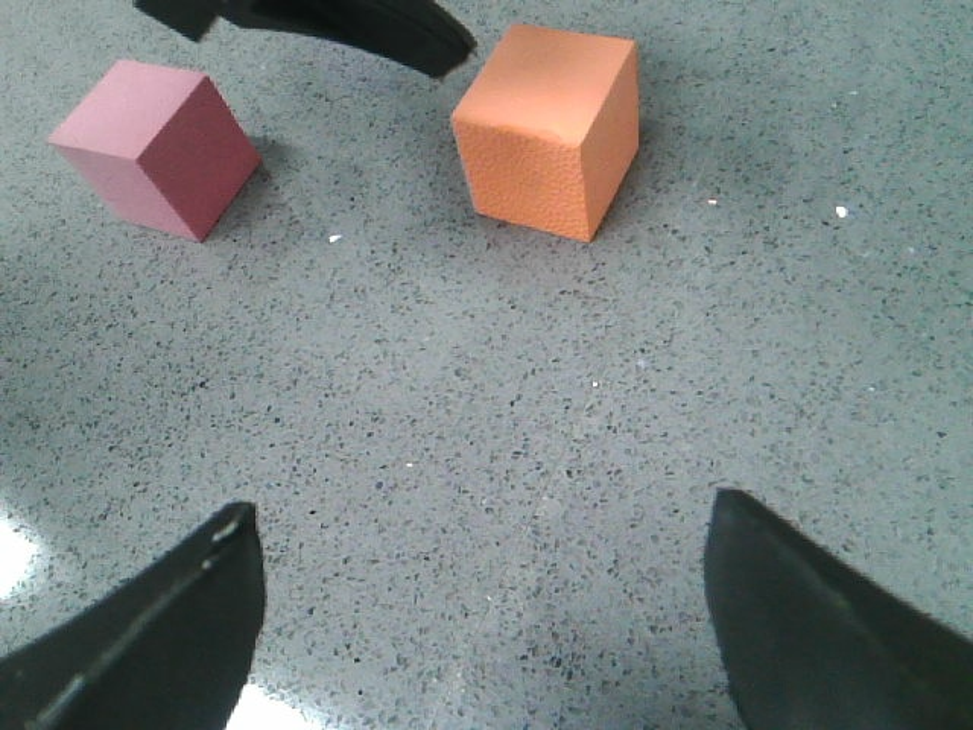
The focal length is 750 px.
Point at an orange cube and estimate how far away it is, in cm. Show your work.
Location: (545, 122)
Edges: (521, 223), (569, 33)
Size in pixels = sqrt((569 - 521)^2 + (223 - 33)^2) = 196 px
Actual size: about 8.4 cm
Depth = focal length * actual size / size in pixels = 750 * 8.4 / 196 = 32.1 cm
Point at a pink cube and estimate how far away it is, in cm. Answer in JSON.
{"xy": [154, 137], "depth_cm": 34.5}
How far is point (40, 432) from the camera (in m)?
0.34
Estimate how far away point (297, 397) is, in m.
0.33
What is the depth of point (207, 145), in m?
0.37
